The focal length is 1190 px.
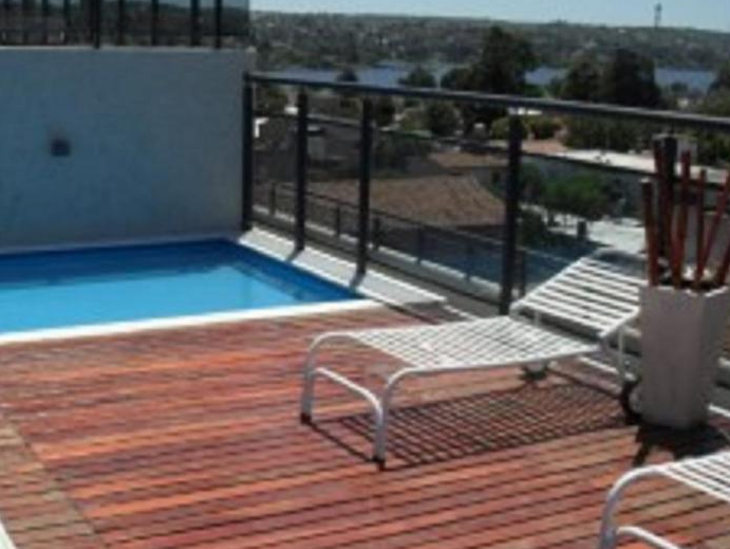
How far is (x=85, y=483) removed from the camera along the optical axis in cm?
411

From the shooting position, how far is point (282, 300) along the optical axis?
7.81 meters

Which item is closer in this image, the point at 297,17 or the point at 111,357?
the point at 111,357

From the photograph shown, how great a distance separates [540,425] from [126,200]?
563 centimetres

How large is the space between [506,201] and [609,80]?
34286 millimetres

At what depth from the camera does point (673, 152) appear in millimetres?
4773

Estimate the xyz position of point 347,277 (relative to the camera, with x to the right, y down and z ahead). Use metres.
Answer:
(-0.12, 0.02, 7.70)

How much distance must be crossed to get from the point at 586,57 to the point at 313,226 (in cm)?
3825

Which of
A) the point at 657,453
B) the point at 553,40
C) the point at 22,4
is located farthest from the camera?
the point at 553,40

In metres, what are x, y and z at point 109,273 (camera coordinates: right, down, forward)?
(-1.89, -0.01, 8.71)

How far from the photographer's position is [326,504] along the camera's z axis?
3980 mm

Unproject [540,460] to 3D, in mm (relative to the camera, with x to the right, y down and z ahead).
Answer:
(653, 694, 4453)

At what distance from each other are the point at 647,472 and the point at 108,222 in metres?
7.02

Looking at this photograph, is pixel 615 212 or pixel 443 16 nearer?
pixel 615 212

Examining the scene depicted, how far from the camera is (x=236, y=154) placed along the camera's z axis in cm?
983

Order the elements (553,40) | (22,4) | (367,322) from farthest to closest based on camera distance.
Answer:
1. (553,40)
2. (22,4)
3. (367,322)

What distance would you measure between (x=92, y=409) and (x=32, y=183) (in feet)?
15.6

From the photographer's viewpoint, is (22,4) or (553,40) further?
(553,40)

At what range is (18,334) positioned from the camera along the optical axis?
6.17m

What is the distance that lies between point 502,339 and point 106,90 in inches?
208

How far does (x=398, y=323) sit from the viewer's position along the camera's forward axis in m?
6.60

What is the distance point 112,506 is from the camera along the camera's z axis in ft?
12.9

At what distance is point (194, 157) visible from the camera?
9736 mm
